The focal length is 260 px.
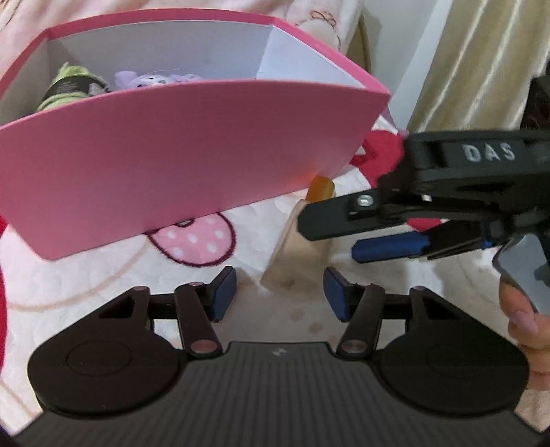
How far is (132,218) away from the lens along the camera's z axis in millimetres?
146

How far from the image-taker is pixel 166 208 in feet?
0.52

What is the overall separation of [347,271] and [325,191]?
7.0 centimetres

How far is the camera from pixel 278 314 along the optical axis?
0.514ft

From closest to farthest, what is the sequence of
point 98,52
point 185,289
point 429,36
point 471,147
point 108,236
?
point 471,147 < point 185,289 < point 108,236 < point 98,52 < point 429,36

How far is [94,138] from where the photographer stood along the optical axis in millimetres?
89

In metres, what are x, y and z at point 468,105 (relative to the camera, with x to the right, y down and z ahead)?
(0.485, -0.280, 0.480)

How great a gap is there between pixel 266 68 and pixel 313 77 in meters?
0.10

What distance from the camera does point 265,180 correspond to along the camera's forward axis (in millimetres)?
193

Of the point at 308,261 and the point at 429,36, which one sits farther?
the point at 429,36

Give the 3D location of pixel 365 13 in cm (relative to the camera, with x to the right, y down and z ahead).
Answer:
(23.7, -54.7, 51.1)

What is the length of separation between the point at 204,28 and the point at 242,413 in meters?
0.33

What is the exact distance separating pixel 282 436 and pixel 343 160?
0.23 meters

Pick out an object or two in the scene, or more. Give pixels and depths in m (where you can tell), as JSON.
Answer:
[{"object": "pink box", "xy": [172, 155], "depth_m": 0.126}, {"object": "bottle", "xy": [296, 254], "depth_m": 0.159}, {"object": "cream curtain", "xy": [481, 62]}, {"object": "small purple plush toy", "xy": [151, 80], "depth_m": 0.212}]

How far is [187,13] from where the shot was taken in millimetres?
205

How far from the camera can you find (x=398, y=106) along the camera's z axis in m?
0.81

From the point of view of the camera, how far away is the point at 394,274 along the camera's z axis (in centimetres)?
19.9

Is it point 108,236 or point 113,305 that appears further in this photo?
point 108,236
